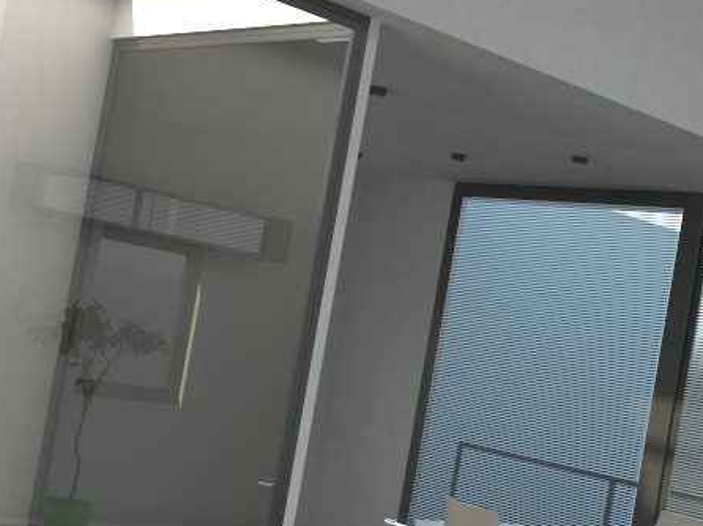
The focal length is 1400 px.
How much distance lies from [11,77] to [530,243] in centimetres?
511

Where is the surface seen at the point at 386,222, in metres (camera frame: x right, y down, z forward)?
(0.25, -0.28, 9.87)

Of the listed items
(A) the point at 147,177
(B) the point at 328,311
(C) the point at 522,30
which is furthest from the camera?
(C) the point at 522,30

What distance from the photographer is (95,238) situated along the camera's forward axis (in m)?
4.44

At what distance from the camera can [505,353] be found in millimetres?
8819

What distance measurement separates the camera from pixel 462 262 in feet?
30.3

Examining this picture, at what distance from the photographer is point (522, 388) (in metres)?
8.69

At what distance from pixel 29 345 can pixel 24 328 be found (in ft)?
0.19

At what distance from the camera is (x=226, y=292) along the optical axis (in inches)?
188

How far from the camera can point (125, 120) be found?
4.48m

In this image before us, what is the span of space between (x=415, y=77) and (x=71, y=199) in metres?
2.13

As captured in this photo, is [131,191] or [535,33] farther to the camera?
[535,33]

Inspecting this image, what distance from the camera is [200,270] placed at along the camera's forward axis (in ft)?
15.4

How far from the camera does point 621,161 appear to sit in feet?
24.0

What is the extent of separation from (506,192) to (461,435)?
1.60 m

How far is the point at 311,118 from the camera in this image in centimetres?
496

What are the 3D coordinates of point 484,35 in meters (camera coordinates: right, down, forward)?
(0.50, -0.86, 5.27)

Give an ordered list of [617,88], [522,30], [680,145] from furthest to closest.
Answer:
[680,145] > [617,88] > [522,30]

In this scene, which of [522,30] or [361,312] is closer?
[522,30]

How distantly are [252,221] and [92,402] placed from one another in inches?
33.0

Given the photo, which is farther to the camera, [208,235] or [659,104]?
[659,104]

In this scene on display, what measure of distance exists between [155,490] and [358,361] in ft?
17.2

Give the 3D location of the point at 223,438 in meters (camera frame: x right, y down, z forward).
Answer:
(-0.44, 0.60, 4.81)
